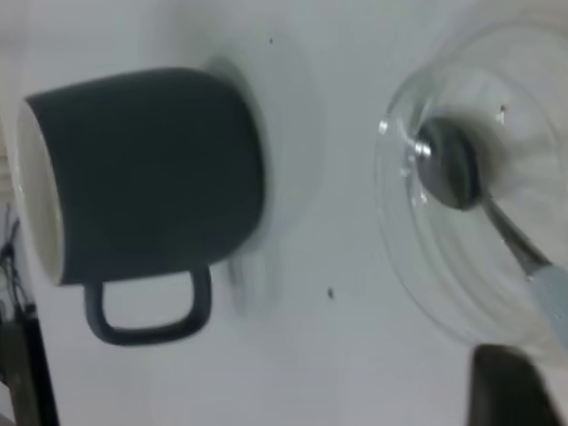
How far away does the surface at column 444, row 42 sit from the point where this was shot? [inches] Format: JSON
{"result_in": 8.9}
Give me the direct distance from the surface at column 444, row 42 to the surface at column 238, row 163. [inches] Format: JSON
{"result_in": 5.0}
Distance of the point near column 556, row 243 relative to the surface at column 489, row 333? [inches] Format: JSON
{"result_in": 1.6}
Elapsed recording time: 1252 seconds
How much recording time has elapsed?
The elapsed recording time is 1252 seconds.
Where along the depth axis is the surface at column 535, row 205, counting from the camera? [inches] Format: JSON
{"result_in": 8.1}
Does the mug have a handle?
Yes, it does.
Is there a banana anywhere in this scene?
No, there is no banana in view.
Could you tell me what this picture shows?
A dark mug lies on its side on a white surface near a clear glass dish with a spoon in it, with dark objects at the edges of the view.
